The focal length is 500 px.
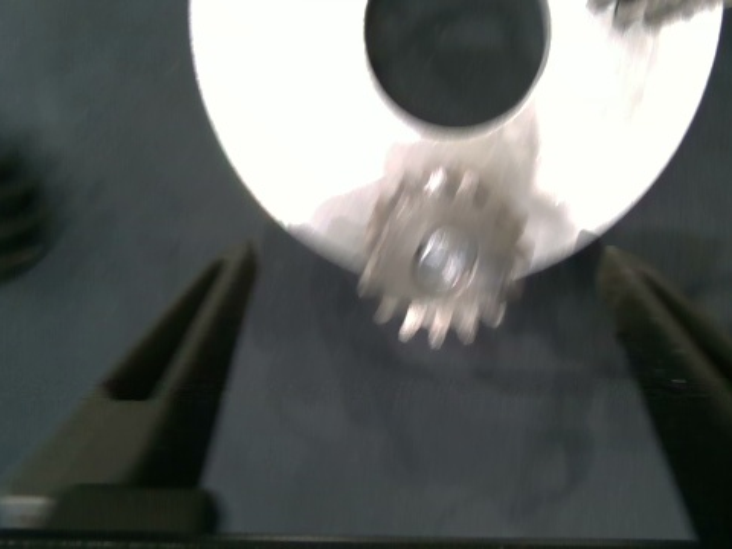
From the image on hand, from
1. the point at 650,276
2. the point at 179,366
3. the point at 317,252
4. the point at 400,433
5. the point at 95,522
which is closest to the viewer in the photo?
the point at 95,522

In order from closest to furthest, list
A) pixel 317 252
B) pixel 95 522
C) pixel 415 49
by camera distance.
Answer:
pixel 95 522 < pixel 415 49 < pixel 317 252

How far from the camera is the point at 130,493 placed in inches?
2.51

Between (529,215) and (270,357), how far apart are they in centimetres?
9.6

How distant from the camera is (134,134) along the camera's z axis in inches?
5.83

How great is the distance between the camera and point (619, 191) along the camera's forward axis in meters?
0.139

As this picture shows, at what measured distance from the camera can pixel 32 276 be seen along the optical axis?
16.5cm

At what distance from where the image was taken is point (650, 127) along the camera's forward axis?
0.133 metres

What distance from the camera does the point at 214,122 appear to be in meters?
0.139

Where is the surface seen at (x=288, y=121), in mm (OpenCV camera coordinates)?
(-21, -42, 138)

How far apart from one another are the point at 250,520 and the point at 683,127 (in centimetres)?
20.0

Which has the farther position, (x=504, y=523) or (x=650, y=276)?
(x=504, y=523)

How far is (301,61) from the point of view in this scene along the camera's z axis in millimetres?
132

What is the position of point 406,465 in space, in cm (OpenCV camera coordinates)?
(1.5, 7.0, 18.1)

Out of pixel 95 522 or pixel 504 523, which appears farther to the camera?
pixel 504 523

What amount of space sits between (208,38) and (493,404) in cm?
14.4

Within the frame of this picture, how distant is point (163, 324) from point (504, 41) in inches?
4.41

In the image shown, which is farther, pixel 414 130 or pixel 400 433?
pixel 400 433

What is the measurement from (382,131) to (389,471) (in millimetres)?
122

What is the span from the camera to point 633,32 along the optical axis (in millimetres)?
125

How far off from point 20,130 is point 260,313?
0.089 meters

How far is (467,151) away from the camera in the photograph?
137 mm

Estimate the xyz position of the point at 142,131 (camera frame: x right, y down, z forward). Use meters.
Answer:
(-0.066, -0.042, 0.148)
